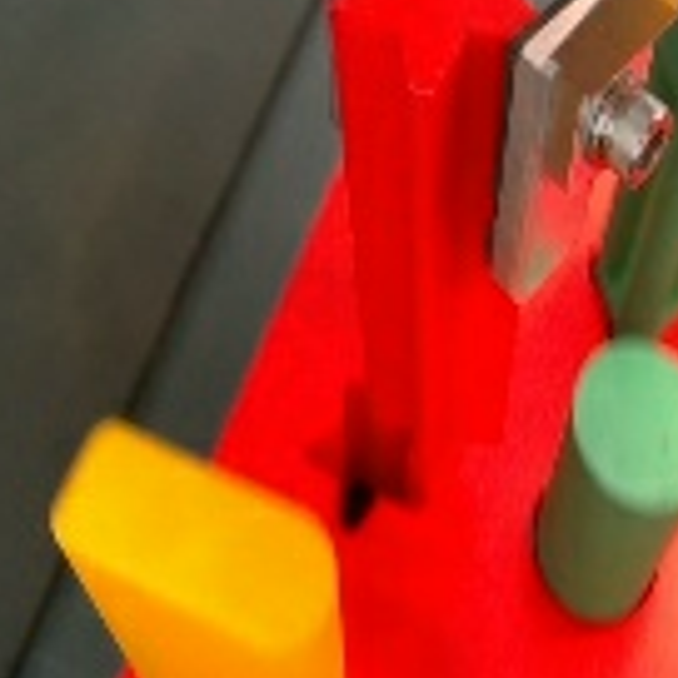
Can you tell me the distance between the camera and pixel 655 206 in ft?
0.679

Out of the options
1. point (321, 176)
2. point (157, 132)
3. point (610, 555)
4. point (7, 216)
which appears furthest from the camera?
point (321, 176)

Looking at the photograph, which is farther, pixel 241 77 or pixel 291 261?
pixel 241 77

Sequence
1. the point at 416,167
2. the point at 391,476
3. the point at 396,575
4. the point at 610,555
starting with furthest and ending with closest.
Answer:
the point at 391,476 > the point at 396,575 > the point at 610,555 > the point at 416,167

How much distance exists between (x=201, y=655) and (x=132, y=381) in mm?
187

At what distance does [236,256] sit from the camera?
1.074 ft

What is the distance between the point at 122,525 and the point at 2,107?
20.0cm

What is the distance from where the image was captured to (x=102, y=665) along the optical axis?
0.836 ft

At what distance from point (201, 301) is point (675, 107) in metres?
0.194

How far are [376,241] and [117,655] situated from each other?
166 millimetres

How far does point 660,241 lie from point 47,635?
0.210 meters

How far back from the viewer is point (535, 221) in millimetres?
117

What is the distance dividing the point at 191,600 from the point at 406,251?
0.056 meters

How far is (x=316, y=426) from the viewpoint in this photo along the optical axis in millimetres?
235

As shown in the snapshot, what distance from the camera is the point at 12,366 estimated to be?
0.264 metres

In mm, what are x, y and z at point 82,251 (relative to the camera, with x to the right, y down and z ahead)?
(-91, -24, 287)

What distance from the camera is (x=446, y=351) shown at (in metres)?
0.150

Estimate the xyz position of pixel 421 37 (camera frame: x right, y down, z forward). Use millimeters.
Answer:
(13, -34, 117)

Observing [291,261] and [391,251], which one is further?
[291,261]

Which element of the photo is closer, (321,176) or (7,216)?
(7,216)

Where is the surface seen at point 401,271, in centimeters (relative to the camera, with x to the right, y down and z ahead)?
(1.1, -0.9, 13.8)

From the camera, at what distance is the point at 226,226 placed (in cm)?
33.5

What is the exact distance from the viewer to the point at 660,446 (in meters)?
0.170
